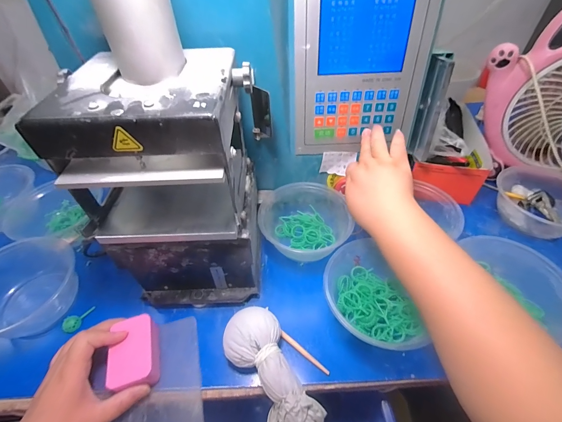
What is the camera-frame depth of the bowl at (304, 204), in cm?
44.1
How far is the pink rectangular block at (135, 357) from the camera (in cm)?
31.9
